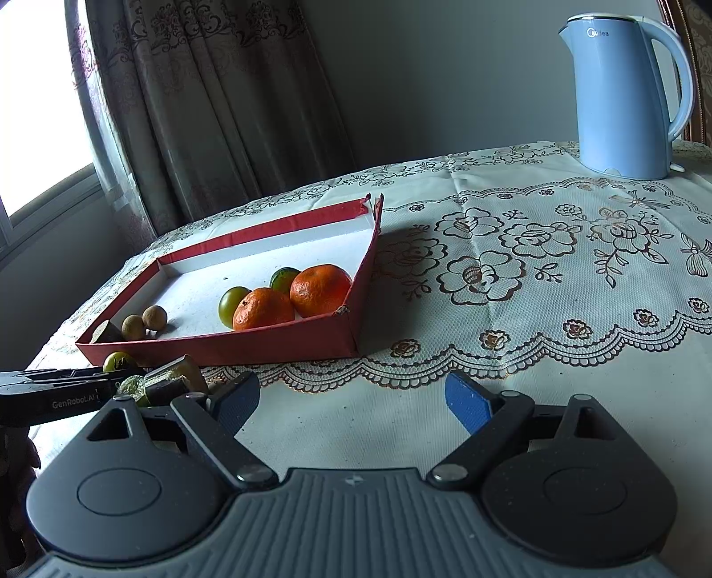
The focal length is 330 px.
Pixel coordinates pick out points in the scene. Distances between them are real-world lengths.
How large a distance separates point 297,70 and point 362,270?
1198mm

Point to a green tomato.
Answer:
(232,305)

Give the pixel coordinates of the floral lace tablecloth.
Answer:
[534, 276]

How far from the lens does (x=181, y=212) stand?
797 mm

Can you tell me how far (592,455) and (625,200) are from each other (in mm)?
346

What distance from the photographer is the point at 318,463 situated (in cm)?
14.5

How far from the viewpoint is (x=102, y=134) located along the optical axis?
0.63 metres

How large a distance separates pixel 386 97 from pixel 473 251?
1047 mm

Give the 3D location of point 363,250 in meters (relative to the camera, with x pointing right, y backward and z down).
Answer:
(0.011, -0.308, -0.042)

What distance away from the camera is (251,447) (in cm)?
16.2

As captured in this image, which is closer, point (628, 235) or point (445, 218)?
point (628, 235)

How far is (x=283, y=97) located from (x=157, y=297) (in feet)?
3.21

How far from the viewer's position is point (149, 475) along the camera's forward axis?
0.161ft

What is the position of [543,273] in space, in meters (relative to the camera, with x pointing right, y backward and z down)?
(0.135, -0.208, -0.016)

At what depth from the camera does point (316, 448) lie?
152 mm

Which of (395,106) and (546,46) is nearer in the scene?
(546,46)

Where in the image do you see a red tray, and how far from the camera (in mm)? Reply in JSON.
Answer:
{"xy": [276, 343], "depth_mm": 197}

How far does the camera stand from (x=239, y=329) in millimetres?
209

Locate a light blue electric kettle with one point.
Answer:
(623, 94)

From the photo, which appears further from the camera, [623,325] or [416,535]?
[623,325]

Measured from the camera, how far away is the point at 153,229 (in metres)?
0.75
